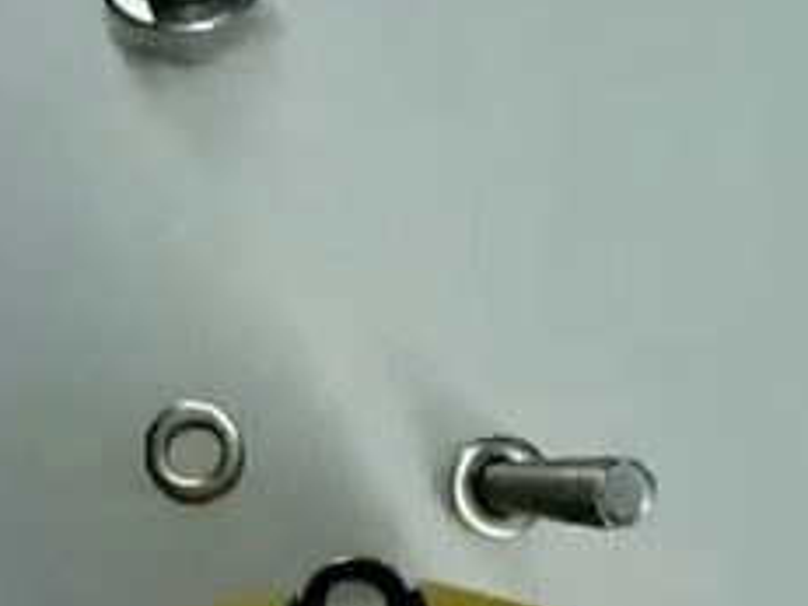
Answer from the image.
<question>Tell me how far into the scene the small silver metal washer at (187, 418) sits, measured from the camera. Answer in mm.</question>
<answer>139 millimetres</answer>
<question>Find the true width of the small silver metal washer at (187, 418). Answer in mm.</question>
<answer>19 millimetres</answer>
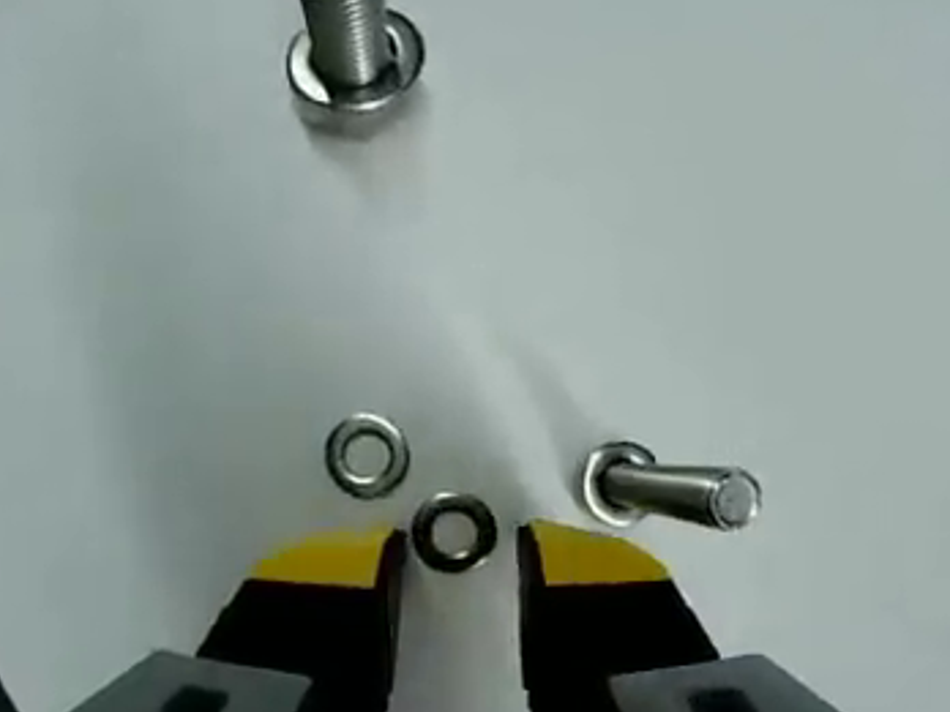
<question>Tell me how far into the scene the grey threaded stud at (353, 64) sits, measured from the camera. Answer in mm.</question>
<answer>132 millimetres</answer>
